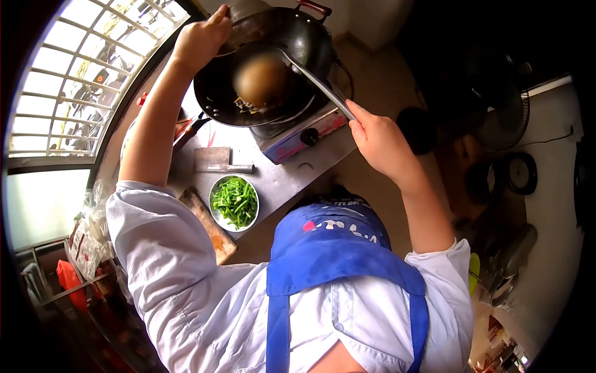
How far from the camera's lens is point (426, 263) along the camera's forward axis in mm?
243

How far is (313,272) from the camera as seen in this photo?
0.697ft

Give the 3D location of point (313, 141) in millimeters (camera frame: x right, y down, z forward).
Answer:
(44, -123, 526)

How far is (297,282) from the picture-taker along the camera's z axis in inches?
8.16

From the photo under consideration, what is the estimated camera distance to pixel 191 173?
0.67 meters

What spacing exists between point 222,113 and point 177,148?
0.14 metres

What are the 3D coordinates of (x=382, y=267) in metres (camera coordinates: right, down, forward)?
(0.106, 0.103, 0.206)

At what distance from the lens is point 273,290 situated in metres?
0.20

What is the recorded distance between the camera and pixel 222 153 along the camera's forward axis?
0.63 metres

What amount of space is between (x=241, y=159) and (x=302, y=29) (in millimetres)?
457

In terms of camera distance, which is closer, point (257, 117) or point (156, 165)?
point (156, 165)

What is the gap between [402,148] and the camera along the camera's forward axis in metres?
0.24

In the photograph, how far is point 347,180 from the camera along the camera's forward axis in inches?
50.29

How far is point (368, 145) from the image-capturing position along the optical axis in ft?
0.87

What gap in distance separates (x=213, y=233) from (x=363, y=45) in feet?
4.73

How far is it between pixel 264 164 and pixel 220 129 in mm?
232

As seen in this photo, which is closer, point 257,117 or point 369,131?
point 369,131

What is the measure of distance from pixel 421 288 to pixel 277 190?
1.695 feet

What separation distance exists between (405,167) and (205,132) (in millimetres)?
686

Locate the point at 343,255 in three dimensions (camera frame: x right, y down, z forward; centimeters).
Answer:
(5.9, 9.2, 23.1)
